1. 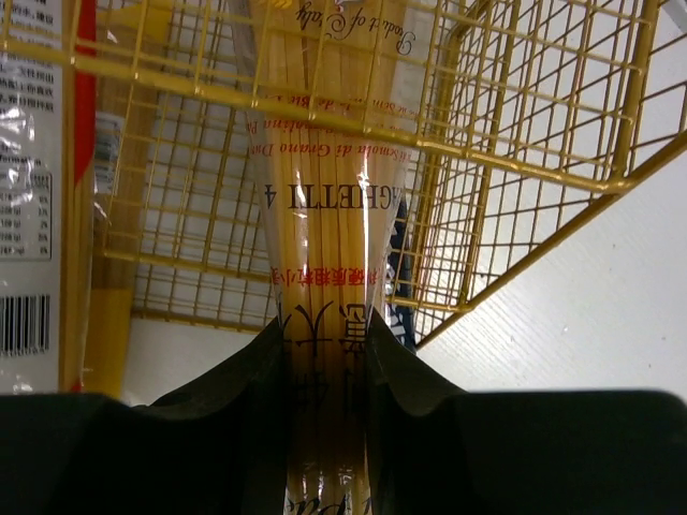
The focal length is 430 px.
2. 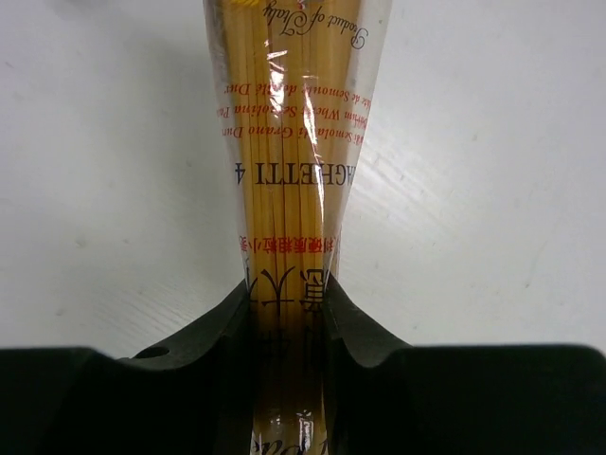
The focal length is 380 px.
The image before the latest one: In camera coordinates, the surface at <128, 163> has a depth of 9 inches.
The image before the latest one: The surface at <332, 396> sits 4 inches from the camera.
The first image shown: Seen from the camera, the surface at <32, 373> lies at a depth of 6 inches.
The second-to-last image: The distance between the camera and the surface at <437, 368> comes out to 10 inches.
